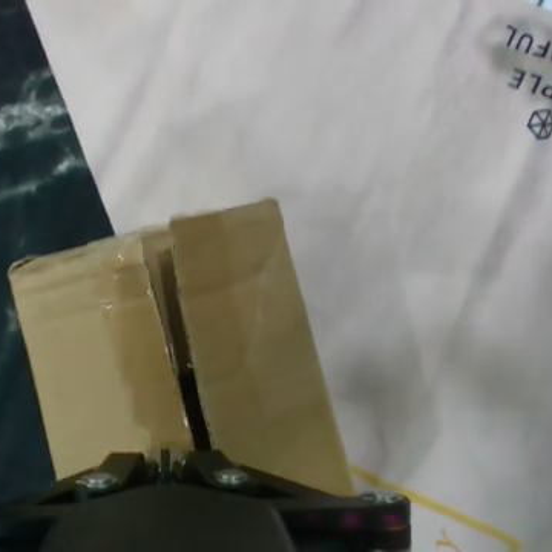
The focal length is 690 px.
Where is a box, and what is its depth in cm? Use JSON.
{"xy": [226, 397], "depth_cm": 24.3}
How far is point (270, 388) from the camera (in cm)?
25.2
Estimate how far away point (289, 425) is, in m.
0.25
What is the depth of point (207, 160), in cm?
41.0
